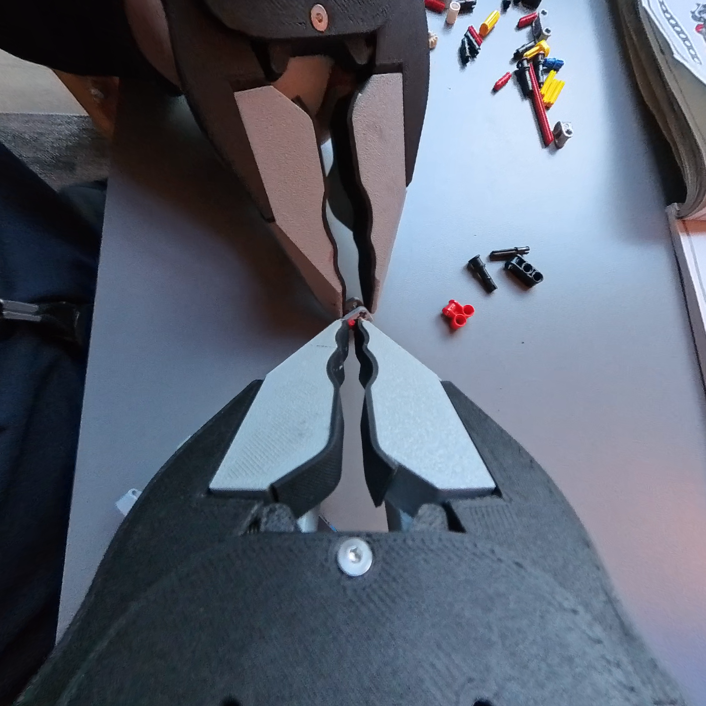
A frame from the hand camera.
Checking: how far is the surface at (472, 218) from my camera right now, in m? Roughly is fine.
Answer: ~0.19 meters
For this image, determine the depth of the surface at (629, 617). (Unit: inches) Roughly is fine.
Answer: ~6 inches
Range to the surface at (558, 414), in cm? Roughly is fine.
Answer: ~18 centimeters
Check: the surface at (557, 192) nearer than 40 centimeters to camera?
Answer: Yep
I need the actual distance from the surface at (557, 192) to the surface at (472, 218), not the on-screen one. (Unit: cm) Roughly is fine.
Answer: ~7 centimeters
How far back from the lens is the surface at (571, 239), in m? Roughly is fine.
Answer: ~0.20 meters
